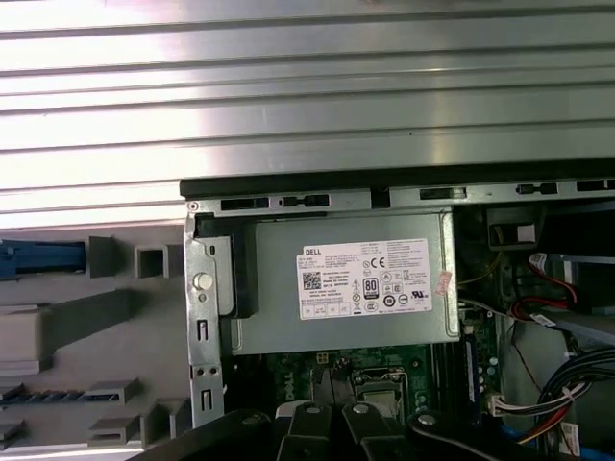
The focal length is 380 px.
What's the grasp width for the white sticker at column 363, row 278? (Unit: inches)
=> 1.6 inches
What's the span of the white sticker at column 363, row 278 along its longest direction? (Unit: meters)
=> 0.076 meters
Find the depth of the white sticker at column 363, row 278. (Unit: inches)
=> 8.7 inches
